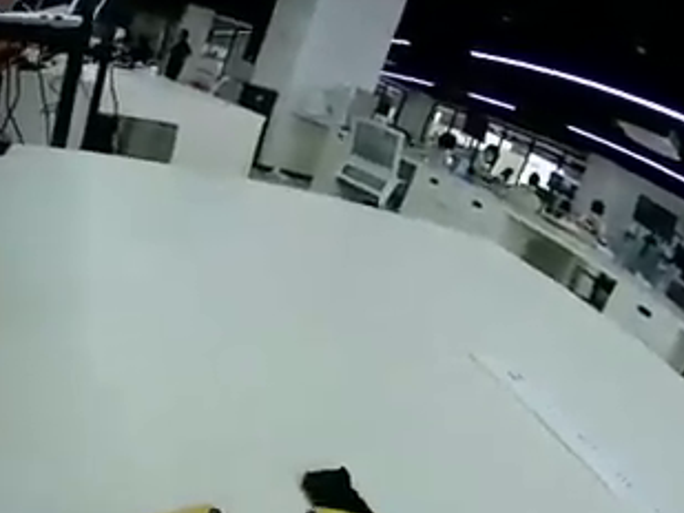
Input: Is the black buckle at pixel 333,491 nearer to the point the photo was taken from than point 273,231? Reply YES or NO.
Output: YES
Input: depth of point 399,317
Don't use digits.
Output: forty-two centimetres
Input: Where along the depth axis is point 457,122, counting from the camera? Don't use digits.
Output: five hundred seventy-three centimetres
